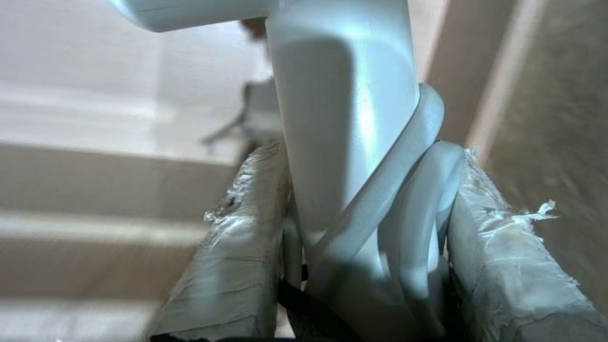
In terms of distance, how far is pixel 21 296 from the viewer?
27.0 centimetres

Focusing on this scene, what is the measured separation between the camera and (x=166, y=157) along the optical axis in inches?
16.62

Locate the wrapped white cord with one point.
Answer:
[419,200]

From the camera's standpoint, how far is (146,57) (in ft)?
1.233

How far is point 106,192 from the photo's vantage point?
368mm

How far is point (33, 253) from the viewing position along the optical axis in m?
0.301

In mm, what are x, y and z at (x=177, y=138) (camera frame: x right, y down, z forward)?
(-133, -34, 414)

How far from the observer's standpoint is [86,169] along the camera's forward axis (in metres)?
0.390

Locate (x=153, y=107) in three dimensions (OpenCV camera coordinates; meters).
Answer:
(-0.151, -0.063, 0.397)

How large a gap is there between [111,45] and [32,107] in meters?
0.101

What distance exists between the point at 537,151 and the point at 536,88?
0.068m

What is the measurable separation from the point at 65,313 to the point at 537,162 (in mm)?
440

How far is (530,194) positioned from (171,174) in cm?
38.2

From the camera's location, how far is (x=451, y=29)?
1.152 feet

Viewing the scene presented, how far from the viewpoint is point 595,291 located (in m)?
0.312
